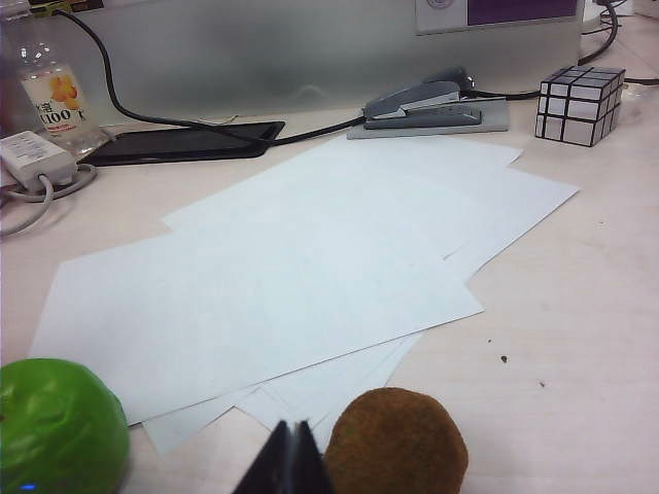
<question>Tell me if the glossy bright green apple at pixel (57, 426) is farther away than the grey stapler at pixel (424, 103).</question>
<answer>no</answer>
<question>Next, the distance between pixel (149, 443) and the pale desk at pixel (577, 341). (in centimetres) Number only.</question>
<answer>24.2</answer>
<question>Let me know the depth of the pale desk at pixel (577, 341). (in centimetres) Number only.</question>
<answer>26.6</answer>
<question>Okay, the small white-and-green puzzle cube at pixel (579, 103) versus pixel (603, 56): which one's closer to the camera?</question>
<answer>small white-and-green puzzle cube at pixel (579, 103)</answer>
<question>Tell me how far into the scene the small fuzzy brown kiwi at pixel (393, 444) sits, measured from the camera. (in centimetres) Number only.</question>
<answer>17.7</answer>
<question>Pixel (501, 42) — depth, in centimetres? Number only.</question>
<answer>56.7</answer>
